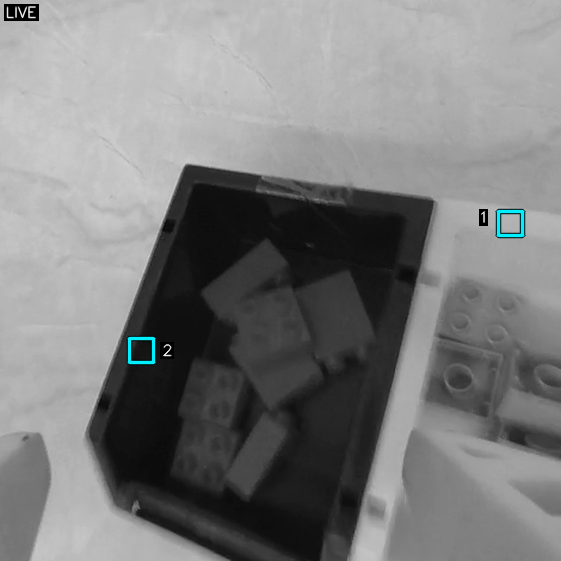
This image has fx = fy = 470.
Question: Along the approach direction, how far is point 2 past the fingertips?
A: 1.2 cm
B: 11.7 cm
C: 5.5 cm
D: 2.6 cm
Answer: B

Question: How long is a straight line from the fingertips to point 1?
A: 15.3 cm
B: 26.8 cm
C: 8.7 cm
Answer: A

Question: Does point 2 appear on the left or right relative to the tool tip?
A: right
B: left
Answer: B

